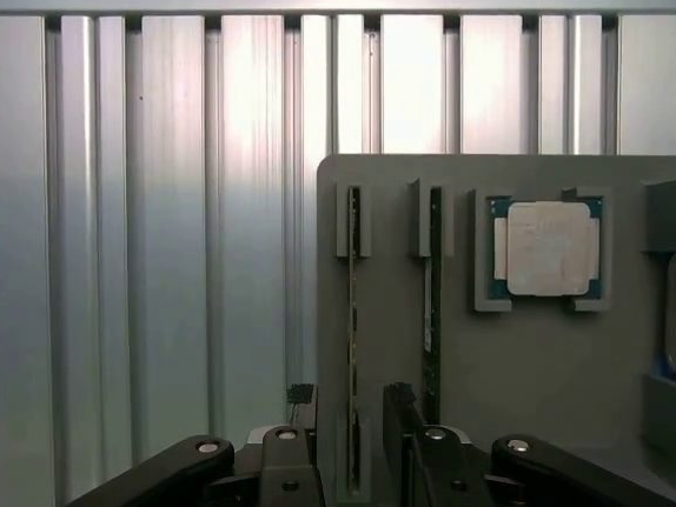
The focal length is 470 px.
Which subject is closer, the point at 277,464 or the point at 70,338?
the point at 277,464

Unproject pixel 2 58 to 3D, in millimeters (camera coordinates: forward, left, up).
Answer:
(228, 169, 98)

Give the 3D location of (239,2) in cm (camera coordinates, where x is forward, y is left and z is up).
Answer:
(23.0, 4.9, 12.5)

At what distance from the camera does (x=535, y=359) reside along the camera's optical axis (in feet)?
0.74

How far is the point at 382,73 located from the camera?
23.3cm

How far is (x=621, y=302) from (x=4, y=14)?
33.9 cm

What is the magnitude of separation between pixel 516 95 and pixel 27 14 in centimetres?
25.0

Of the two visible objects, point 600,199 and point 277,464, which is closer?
point 277,464

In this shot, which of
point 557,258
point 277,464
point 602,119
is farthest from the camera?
point 602,119

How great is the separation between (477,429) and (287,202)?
5.76 inches

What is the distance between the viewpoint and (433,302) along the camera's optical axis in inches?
8.22

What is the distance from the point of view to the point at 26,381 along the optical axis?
0.23 metres

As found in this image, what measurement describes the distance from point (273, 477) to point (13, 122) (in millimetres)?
234

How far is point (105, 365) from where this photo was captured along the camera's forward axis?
23.1 centimetres

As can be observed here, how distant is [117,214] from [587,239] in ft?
0.74

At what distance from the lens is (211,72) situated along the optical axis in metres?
0.23

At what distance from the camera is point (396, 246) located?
0.737 ft

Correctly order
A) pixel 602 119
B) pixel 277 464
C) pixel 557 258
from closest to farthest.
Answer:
pixel 277 464 < pixel 557 258 < pixel 602 119

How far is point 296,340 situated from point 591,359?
14.6 cm

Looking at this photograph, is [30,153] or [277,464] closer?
[277,464]

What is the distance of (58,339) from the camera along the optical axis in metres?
0.23

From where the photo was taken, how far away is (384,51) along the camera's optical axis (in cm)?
23.2

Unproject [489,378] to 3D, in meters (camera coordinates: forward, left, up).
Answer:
(0.226, -0.074, -0.061)
